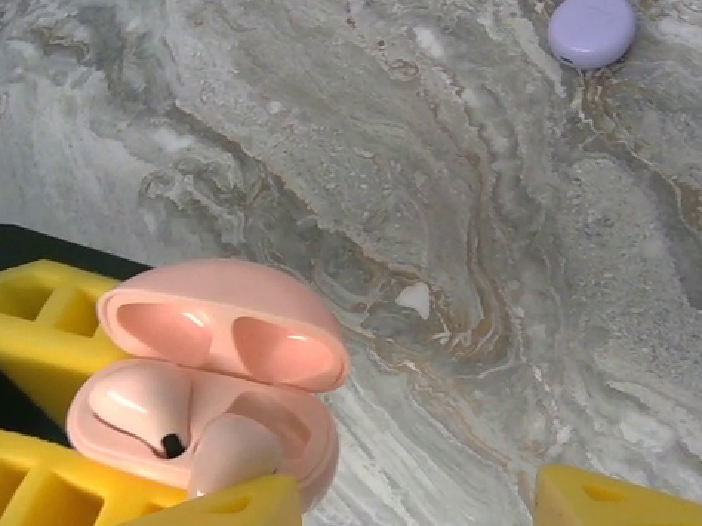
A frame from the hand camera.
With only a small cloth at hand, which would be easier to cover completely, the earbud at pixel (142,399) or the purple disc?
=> the earbud
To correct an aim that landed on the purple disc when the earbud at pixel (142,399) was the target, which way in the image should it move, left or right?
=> left
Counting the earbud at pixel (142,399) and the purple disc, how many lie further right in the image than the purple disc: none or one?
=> none
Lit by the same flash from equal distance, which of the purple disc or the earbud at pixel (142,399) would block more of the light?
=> the purple disc
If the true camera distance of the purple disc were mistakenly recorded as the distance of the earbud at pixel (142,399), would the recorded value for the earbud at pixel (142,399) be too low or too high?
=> too high
